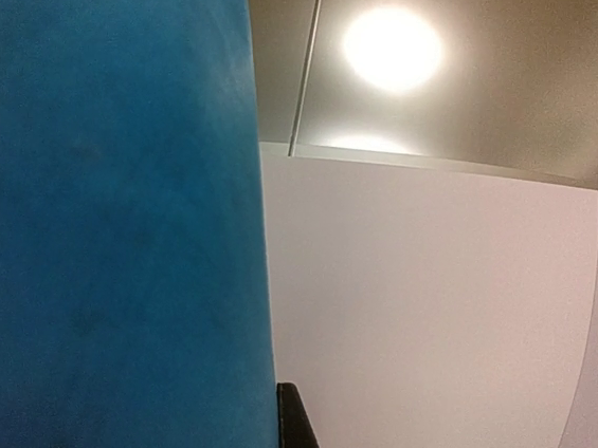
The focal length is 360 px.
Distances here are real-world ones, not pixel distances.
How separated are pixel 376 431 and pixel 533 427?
23.0 centimetres

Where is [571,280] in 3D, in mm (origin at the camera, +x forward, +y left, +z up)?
(402, -375, -79)

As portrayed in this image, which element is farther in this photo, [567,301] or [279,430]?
[567,301]

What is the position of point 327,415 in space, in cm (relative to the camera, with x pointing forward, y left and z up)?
(46.2, -4.2, -26.9)

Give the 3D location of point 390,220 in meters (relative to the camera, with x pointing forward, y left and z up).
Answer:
(0.484, -0.123, 0.005)

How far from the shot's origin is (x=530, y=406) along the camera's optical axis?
389mm

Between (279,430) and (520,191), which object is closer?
(279,430)

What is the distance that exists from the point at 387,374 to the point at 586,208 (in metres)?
0.368

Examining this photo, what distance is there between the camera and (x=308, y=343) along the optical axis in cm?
48.5

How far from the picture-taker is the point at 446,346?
437 mm

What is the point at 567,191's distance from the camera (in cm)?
42.0

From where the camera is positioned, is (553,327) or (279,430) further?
(553,327)

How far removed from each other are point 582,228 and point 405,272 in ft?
0.889

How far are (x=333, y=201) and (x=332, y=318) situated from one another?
0.533ft

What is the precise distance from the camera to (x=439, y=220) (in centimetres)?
46.6

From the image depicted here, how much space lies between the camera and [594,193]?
1.340ft

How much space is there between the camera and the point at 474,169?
51.7 centimetres

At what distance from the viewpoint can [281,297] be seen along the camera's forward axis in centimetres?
50.6

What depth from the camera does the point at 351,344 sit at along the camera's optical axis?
0.470 meters

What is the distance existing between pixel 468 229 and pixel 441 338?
148 millimetres

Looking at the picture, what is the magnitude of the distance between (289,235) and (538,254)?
0.353m
